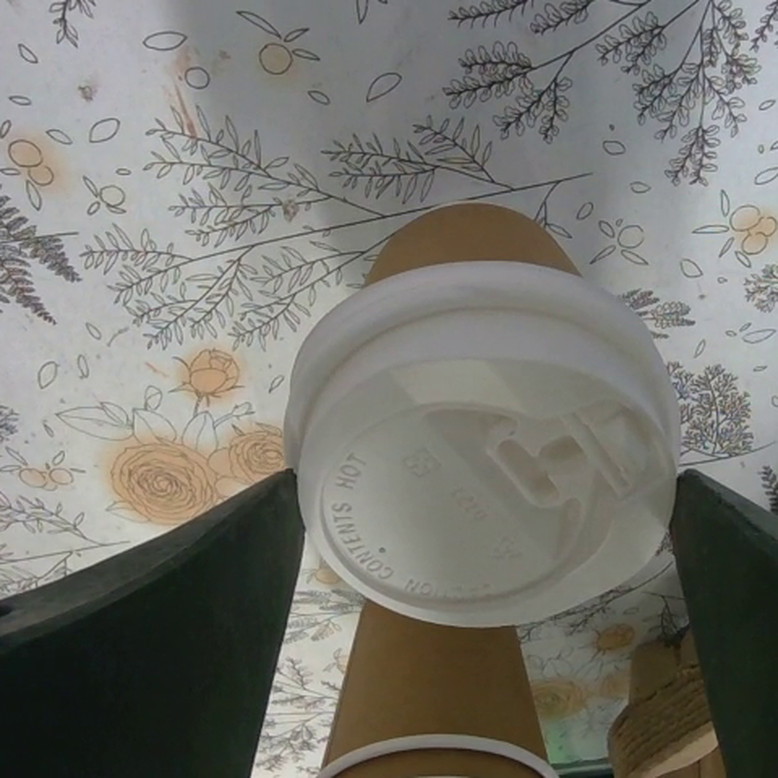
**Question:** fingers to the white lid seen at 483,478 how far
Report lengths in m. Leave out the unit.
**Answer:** 0.008

